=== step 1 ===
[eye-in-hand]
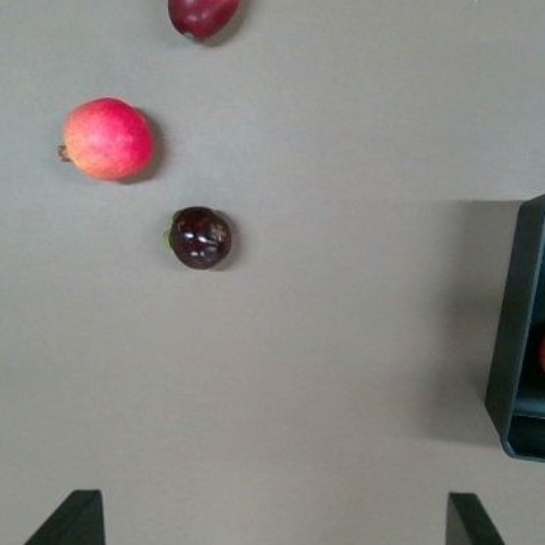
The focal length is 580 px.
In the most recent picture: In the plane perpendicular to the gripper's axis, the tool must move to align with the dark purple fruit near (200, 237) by 3.7 in left and 3.5 in up.
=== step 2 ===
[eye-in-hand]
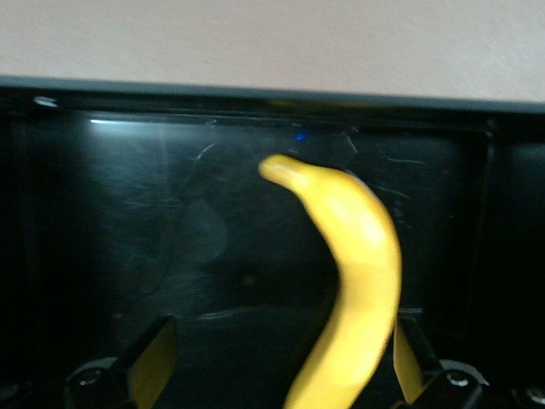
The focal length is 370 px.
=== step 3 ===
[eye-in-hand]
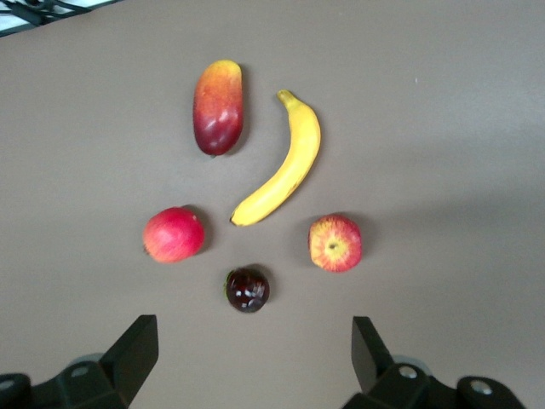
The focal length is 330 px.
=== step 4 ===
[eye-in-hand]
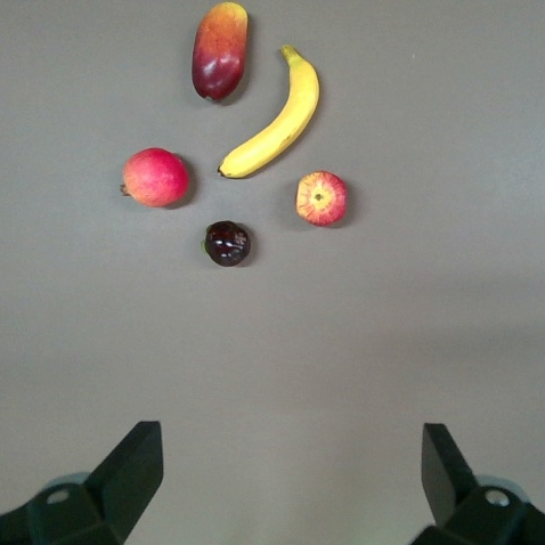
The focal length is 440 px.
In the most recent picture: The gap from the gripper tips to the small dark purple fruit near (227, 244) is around 17.1 in.
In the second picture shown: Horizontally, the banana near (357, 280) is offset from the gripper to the right.
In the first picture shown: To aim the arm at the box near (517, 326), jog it 7.8 in right and 0.3 in up.
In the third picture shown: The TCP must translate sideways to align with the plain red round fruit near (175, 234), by 4.7 in left.
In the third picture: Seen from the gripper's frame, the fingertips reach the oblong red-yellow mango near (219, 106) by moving 2.3 in left, 6.5 in up and 10.1 in forward.
